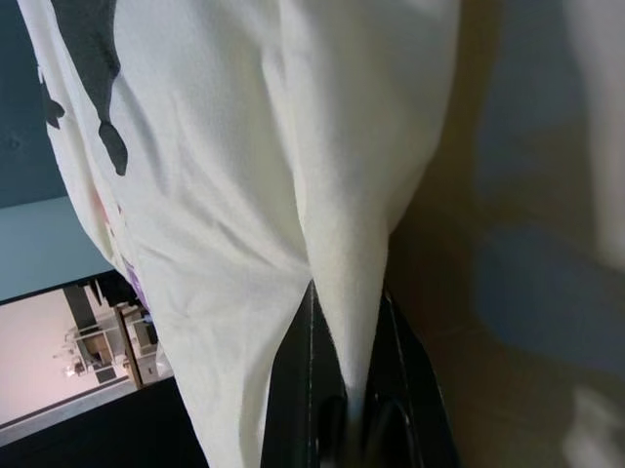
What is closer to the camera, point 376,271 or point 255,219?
point 376,271

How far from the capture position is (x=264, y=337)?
114 mm

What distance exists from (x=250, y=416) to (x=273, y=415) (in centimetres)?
5.5

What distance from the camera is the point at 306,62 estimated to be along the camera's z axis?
0.210ft

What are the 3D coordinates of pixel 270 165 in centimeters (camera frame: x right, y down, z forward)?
(-1.0, -1.6, 8.9)

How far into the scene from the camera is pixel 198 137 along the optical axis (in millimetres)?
93

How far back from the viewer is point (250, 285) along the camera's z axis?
0.396 ft

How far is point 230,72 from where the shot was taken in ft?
0.29

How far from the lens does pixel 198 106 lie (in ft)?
0.30

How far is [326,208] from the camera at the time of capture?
2.79 inches

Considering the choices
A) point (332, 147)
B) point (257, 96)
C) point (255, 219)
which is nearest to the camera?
point (332, 147)

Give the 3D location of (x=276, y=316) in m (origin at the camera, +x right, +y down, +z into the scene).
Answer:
(-0.011, 0.022, 0.110)

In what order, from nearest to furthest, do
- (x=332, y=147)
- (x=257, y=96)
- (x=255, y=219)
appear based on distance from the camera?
(x=332, y=147), (x=257, y=96), (x=255, y=219)

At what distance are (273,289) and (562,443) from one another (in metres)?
0.08

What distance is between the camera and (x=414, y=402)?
0.220ft

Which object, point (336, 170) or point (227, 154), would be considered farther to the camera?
point (227, 154)

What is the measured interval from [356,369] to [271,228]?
0.151 ft

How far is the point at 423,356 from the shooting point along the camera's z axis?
7.3 centimetres

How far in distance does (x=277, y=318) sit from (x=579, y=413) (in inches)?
2.84

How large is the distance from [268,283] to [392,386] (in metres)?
0.06

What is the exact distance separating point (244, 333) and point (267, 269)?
2.4 centimetres

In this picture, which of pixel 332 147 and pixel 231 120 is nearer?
pixel 332 147

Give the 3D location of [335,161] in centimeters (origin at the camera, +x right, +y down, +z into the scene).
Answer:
(0.3, -1.2, 6.3)
